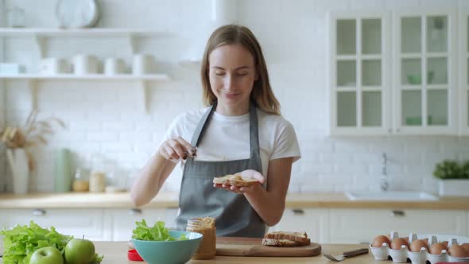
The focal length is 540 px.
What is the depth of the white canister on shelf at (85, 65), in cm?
405.5
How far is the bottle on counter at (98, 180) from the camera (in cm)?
415.6
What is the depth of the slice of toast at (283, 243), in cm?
181.2
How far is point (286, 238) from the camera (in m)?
1.834
